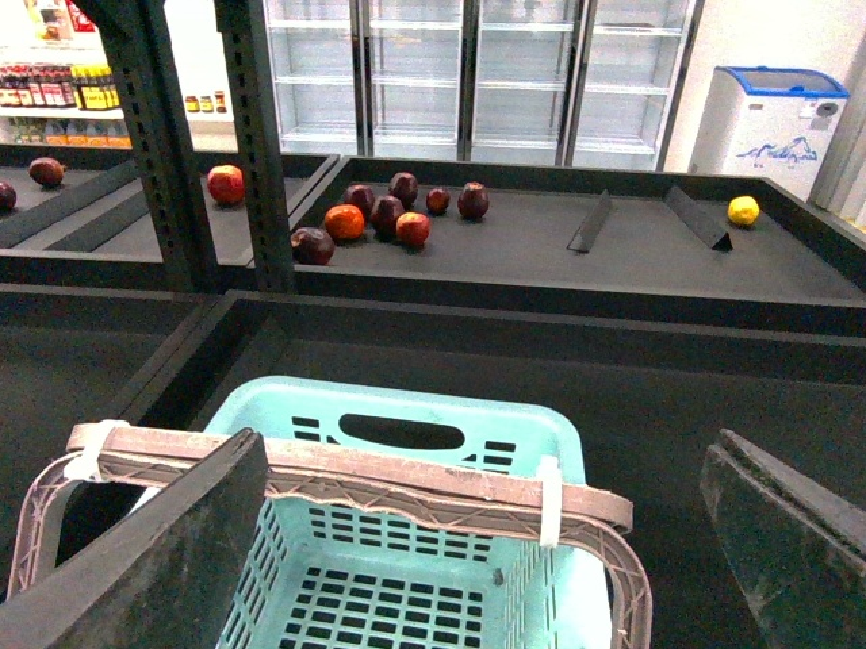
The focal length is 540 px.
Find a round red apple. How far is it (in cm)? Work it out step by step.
Pixel: (413, 226)
Endpoints: (413, 212), (413, 246)
Span in pixels = 246 - 212 = 34 px
Actual span ≈ 7.5 cm
Distance from the camera = focal length * actual span / span in pixels = 540 * 7.5 / 34 = 119.1 cm
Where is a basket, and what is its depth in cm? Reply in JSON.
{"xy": [334, 575], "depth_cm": 51.7}
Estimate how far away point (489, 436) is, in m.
0.450
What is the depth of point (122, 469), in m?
0.260
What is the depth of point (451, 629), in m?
0.471
